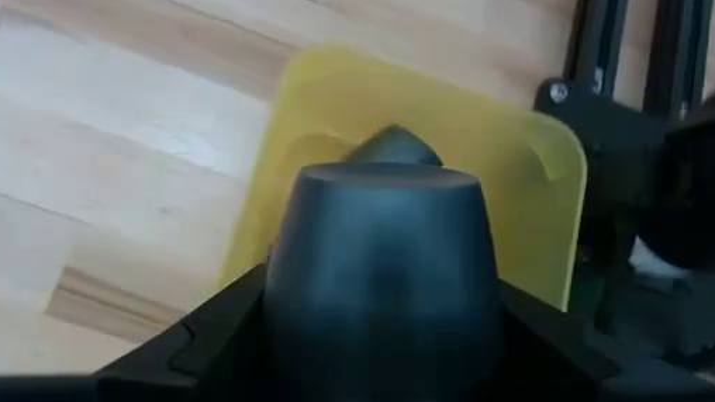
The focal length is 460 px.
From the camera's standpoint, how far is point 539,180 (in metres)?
0.209

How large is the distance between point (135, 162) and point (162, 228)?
0.035 metres

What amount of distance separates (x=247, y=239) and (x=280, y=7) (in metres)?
0.127

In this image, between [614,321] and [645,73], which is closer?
[614,321]

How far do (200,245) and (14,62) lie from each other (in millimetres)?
128

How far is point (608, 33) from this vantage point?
266 millimetres

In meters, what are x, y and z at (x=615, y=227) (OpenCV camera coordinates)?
(0.110, 0.011, 0.203)

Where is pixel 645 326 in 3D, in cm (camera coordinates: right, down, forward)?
(13.7, 6.0, 22.7)

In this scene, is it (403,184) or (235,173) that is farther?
(235,173)

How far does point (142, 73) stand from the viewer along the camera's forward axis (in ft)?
0.728

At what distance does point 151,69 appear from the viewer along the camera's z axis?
223 mm

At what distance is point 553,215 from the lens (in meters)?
0.198

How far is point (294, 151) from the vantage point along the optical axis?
22.9cm

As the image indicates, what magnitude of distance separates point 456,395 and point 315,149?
0.568 feet

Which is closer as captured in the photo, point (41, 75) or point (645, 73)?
point (41, 75)

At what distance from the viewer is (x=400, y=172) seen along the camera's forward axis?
89 millimetres

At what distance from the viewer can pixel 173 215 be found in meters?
0.211
